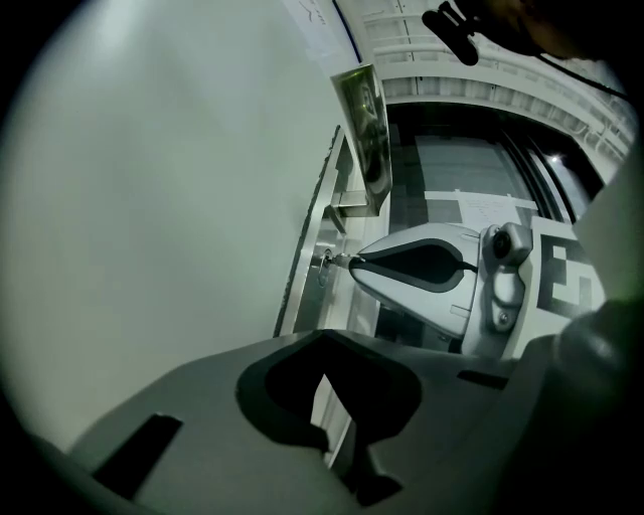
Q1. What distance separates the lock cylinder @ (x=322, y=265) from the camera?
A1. Its depth is about 0.143 m.

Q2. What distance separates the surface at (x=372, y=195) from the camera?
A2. Its depth is about 0.128 m.

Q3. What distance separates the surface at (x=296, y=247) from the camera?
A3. Its depth is about 0.128 m.

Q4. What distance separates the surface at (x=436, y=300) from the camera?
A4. Its depth is about 0.087 m.

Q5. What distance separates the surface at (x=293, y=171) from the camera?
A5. Its depth is about 0.114 m.

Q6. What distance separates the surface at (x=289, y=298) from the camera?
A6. Its depth is about 0.118 m.

